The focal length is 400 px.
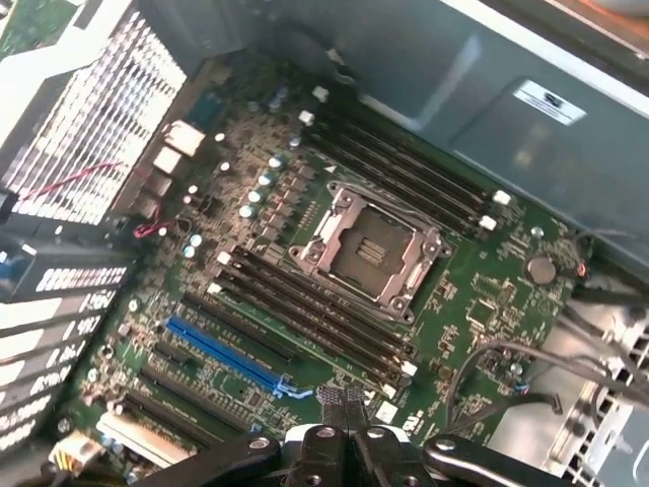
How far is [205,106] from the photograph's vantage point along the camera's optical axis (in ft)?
0.955

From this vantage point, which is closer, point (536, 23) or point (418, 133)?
point (536, 23)

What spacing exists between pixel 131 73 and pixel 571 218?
30.0 cm

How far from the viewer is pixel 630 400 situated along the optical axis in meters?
0.219

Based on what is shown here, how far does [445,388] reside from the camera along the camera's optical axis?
0.950ft

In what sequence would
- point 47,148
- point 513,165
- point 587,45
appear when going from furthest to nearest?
1. point 513,165
2. point 47,148
3. point 587,45

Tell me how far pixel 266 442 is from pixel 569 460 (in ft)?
1.002

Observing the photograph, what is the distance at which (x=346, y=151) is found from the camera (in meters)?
0.296

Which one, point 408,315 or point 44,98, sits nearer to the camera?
point 44,98

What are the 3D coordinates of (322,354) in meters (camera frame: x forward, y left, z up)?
(0.289, 0.001, -0.077)

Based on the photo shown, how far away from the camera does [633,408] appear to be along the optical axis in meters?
0.213

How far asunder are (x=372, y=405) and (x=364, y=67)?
0.232 m

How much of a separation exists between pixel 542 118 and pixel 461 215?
0.100m

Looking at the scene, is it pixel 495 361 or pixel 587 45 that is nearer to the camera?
pixel 587 45

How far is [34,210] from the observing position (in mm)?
195

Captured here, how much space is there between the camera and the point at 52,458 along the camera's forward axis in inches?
10.43

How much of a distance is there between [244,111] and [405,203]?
13.8 centimetres

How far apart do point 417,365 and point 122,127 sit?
0.245 m

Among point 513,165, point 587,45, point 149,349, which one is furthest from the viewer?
point 149,349

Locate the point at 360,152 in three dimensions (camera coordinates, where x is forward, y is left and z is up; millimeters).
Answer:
(293, -27, 70)

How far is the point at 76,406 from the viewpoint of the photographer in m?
0.289

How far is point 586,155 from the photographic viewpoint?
0.684 feet

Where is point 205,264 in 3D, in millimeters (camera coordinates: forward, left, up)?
(293, 87, -12)
